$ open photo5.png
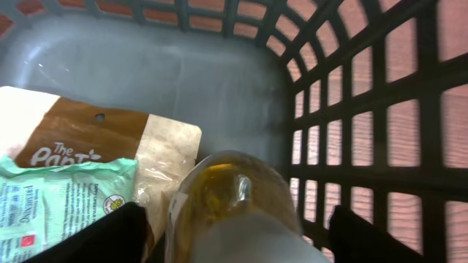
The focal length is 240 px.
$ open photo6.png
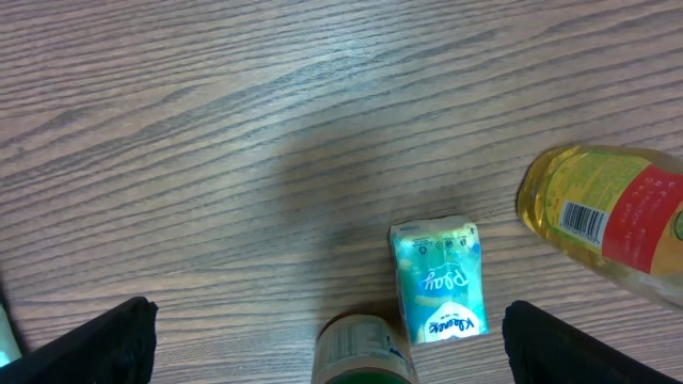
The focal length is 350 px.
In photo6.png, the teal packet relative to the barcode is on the left.
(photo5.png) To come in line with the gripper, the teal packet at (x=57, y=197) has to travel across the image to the right.
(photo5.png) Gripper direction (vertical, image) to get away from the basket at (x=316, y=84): down.
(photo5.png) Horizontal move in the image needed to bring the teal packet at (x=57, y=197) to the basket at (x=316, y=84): right.
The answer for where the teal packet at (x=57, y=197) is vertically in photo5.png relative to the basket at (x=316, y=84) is down.
